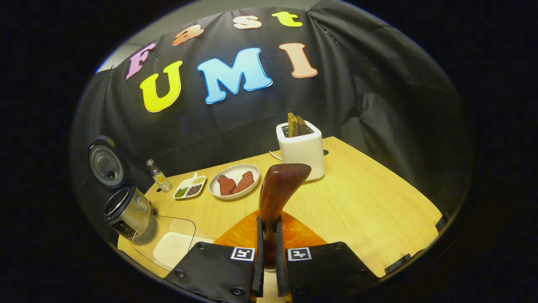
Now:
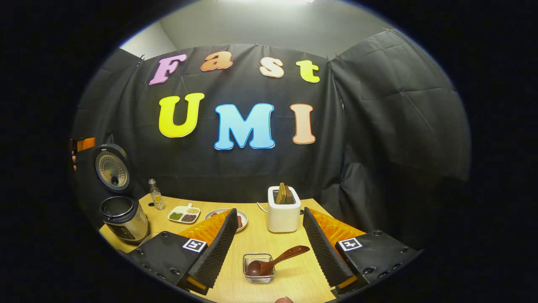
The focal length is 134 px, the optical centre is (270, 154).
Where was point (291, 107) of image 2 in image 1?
[280, 46]
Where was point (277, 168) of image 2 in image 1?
[283, 107]
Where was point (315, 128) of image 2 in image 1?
[314, 62]
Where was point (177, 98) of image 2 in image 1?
[156, 75]
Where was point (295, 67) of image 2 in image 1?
[272, 18]
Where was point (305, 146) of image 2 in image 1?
[308, 80]
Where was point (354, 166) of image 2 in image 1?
[369, 96]
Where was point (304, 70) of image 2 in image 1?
[283, 18]
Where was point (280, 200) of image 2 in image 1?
[292, 130]
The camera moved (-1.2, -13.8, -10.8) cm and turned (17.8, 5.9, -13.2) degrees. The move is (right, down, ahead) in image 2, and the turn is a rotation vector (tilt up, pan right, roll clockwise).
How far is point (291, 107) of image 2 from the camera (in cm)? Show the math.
Match in image 1: (280, 46)
Lens distortion: too large to triangulate
Estimated depth ≈ 82.5 cm
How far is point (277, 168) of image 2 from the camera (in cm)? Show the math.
Match in image 1: (283, 107)
Lens distortion: too large to triangulate
Estimated depth ≈ 82.3 cm
